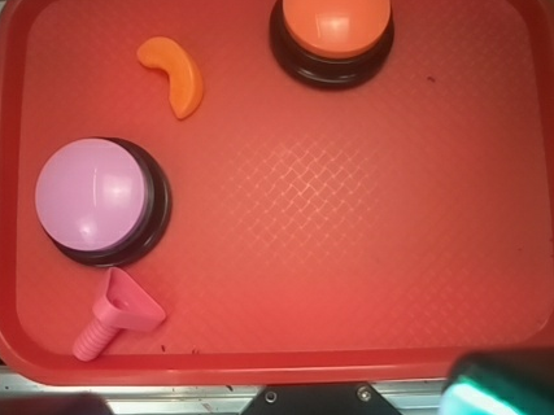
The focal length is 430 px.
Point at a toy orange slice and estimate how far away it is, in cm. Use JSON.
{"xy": [175, 75], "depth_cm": 28.2}
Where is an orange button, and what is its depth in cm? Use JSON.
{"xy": [336, 9], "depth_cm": 26.4}
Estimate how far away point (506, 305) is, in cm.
28.4
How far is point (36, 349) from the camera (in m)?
0.276
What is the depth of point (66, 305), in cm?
28.1
